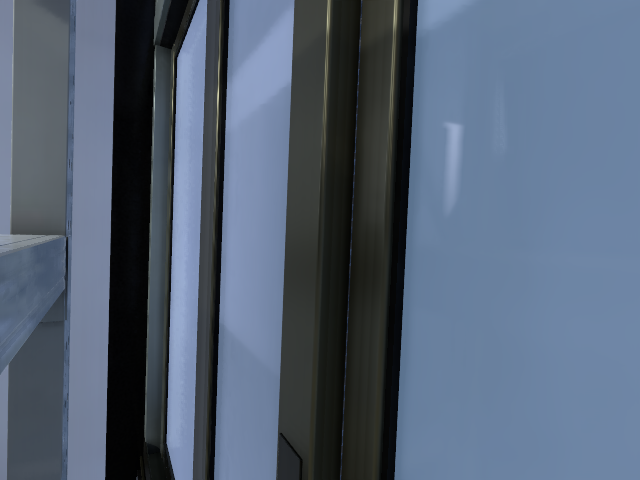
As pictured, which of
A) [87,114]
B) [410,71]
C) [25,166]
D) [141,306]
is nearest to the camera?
[410,71]

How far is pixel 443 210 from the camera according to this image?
14.6cm

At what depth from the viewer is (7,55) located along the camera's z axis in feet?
3.140

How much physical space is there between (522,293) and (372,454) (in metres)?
0.111

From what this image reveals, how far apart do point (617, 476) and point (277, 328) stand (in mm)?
190

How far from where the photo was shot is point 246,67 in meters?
0.319

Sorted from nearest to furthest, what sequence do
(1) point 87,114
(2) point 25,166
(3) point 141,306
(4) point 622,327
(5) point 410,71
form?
(4) point 622,327 < (5) point 410,71 < (2) point 25,166 < (3) point 141,306 < (1) point 87,114

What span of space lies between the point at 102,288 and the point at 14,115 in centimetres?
86.8

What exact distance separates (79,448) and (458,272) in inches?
55.77

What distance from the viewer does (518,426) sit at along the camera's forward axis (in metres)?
0.117

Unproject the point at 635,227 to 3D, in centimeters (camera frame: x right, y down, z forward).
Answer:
(8.5, -0.3, 9.2)

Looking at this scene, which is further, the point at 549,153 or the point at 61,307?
the point at 61,307

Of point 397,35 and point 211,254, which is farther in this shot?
point 211,254

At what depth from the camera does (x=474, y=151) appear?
0.134 meters

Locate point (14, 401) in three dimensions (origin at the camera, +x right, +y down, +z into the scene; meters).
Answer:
(-0.343, 0.181, 0.383)

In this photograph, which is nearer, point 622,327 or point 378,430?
point 622,327

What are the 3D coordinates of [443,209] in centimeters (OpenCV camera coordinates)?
(5.3, -1.3, 14.6)

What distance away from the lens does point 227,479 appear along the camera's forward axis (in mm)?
344

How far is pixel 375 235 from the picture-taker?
170mm

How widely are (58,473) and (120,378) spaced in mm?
589

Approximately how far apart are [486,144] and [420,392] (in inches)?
4.33

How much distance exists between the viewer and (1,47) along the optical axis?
0.950 metres

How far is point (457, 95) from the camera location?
0.463 ft
